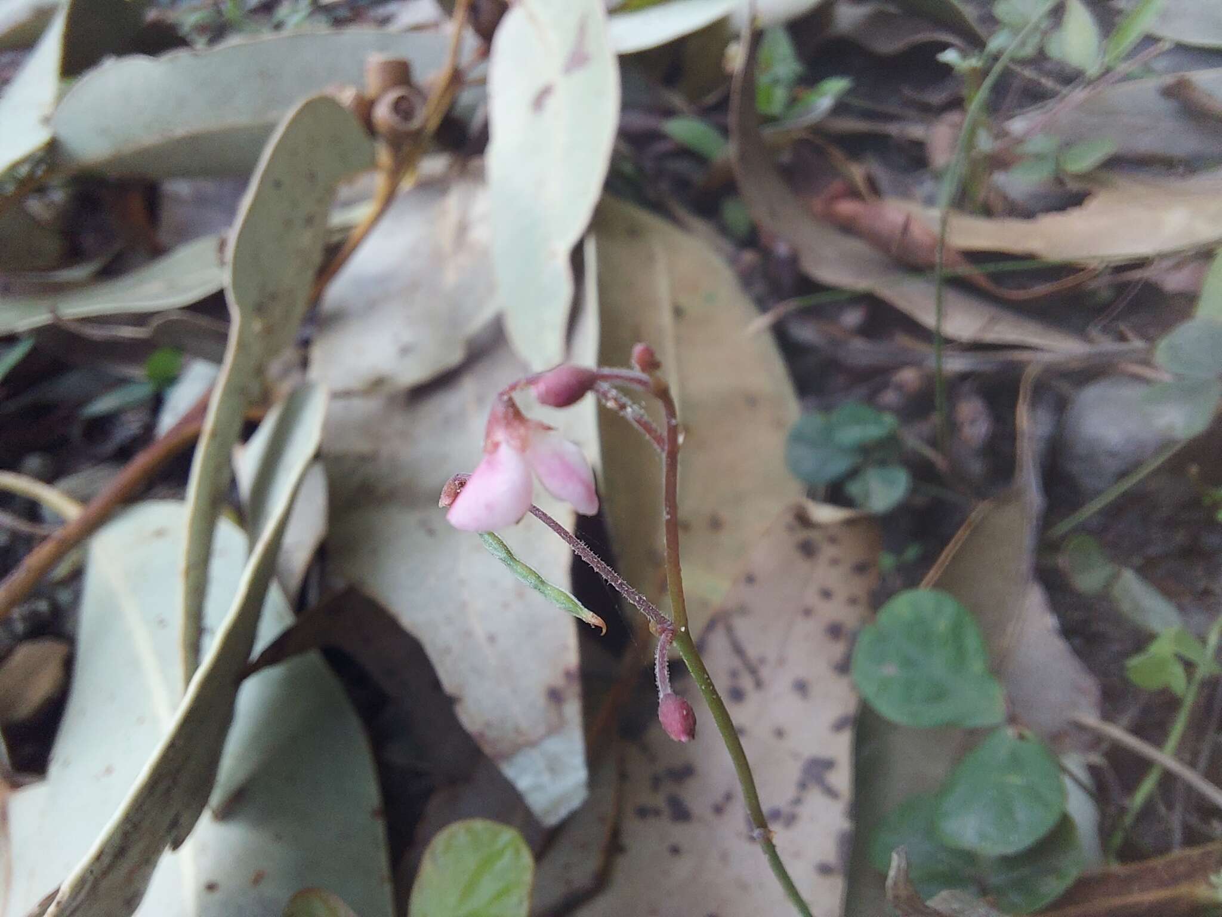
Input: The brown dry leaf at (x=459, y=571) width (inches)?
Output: 1.0in
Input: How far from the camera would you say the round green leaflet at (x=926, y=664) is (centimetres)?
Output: 10.5cm
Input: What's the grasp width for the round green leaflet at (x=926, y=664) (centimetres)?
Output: 1.4cm
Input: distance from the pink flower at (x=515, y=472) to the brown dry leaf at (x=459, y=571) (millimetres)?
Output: 38mm
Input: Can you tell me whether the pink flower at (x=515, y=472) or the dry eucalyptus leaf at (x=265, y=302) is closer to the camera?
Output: The pink flower
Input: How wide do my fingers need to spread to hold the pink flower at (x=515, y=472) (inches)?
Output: 0.5in
